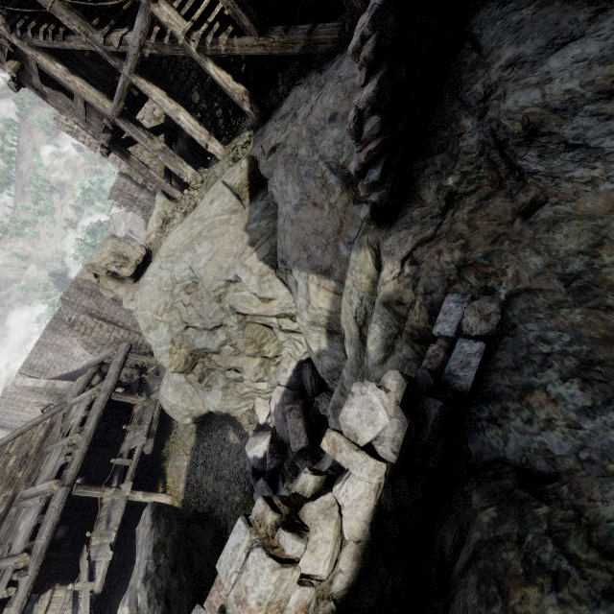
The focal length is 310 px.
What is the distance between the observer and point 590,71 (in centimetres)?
163

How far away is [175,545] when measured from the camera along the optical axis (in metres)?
9.05

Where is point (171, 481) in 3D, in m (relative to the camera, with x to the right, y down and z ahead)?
(-6.54, 8.39, 14.80)

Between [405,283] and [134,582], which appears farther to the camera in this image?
[134,582]

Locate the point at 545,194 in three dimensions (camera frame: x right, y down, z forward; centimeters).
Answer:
(120, -57, 154)

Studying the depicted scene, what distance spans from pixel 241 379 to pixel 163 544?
5.05 meters

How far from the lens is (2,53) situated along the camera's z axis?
9.33 m

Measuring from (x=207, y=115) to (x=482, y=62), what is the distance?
37.1 ft

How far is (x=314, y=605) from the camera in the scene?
1.03 metres

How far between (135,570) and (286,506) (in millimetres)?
11325

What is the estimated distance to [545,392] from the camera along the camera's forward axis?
1202 mm

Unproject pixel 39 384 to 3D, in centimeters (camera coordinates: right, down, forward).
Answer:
(-2437, 704, 2800)

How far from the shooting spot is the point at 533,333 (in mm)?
1295

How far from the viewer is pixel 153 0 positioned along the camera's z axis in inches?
241

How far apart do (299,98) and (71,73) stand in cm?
771

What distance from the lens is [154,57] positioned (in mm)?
9844

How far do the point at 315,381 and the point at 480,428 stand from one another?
7217 mm

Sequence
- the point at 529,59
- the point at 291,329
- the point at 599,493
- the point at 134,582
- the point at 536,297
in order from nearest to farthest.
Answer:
the point at 599,493 < the point at 536,297 < the point at 529,59 < the point at 291,329 < the point at 134,582

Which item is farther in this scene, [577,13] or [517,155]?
[577,13]

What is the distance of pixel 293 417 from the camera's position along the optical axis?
7.88 metres

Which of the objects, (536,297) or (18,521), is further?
(18,521)

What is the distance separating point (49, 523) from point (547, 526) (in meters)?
16.5

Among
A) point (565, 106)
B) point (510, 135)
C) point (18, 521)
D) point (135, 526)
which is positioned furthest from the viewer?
point (135, 526)
